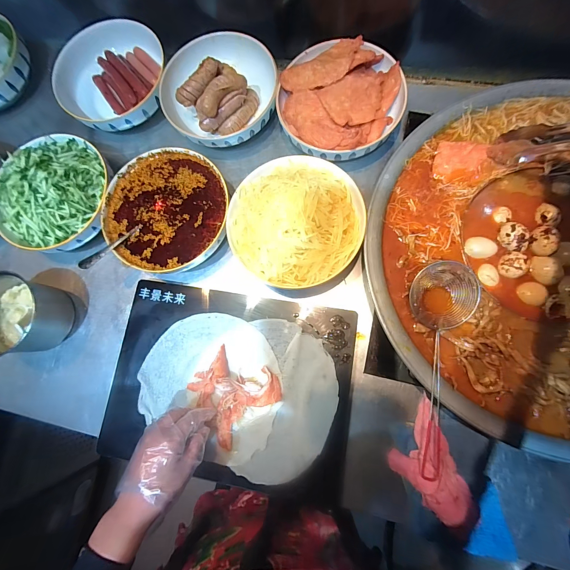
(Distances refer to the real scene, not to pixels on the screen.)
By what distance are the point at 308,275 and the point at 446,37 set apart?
0.61 metres

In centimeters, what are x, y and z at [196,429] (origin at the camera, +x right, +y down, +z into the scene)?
(-12.0, 19.6, 39.9)

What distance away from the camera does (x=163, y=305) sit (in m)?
0.52

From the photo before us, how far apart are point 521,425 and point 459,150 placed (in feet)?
1.42

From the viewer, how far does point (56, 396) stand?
0.53 metres

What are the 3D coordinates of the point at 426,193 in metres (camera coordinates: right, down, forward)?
(0.235, -0.153, 0.490)

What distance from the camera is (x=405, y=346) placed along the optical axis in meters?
0.44

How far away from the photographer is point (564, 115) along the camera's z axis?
0.49 m

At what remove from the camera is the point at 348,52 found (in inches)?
20.03

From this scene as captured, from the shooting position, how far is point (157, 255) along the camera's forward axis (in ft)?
1.67

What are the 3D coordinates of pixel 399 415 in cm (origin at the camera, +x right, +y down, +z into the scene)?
(18.5, 21.2, 47.7)

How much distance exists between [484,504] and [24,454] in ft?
3.54

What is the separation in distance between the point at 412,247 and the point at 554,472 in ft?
1.30

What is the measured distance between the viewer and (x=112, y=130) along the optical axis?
58.9 cm

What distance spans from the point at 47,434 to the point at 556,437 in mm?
1179

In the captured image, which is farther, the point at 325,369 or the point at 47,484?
the point at 47,484

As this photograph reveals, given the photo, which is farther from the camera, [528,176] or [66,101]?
[66,101]

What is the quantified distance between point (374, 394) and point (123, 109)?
2.430 feet

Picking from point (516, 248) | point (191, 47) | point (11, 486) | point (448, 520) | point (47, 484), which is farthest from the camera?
point (47, 484)

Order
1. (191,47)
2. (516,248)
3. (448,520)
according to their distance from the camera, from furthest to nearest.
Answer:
1. (191,47)
2. (516,248)
3. (448,520)

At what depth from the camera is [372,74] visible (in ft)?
1.75

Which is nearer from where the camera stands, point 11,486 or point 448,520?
point 448,520

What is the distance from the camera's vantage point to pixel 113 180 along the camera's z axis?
1.767 feet
